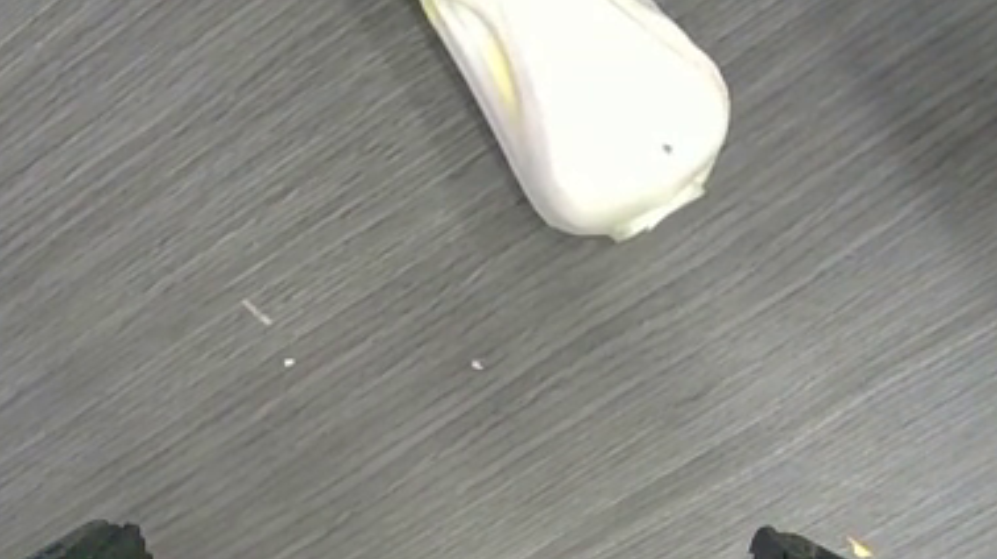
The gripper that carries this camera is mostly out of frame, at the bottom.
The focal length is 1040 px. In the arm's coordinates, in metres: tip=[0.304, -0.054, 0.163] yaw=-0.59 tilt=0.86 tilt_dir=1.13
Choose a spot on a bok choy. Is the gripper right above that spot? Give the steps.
Bok choy: at (605, 104)
Going straight down, the gripper lands at: (541, 475)
Error right in the image ≈ 0.020 m
Error up in the image ≈ 0.088 m
Image right, in the arm's axes = (cos(yaw), sin(yaw)) = (cos(-0.59), sin(-0.59)) = (0.831, -0.556)
Image up, in the arm's axes = (-sin(yaw), cos(yaw)) = (0.556, 0.831)
Move = error right × image right + error up × image up = 0.020 × (0.831, -0.556) + 0.088 × (0.556, 0.831) = (0.066, 0.062) m
Goal = tip + move = (0.304, -0.054) + (0.066, 0.062) = (0.370, 0.008) m
Distance to move = √(0.066² + 0.062²) = 0.091 m
Lined up (within 0.02 m)? 0.091 ≥ 0.02, so no
